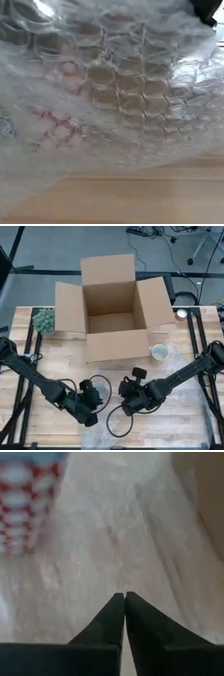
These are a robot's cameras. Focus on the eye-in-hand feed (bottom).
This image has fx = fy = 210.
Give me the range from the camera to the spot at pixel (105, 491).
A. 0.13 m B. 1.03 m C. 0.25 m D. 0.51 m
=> C
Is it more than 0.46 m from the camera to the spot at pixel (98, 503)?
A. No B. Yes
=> A
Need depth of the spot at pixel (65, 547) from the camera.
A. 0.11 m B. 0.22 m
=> B
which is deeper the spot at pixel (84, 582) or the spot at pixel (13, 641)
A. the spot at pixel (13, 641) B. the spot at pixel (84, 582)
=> B
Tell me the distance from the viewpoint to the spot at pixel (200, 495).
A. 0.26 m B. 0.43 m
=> A
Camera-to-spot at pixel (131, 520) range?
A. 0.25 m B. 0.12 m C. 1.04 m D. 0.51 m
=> A
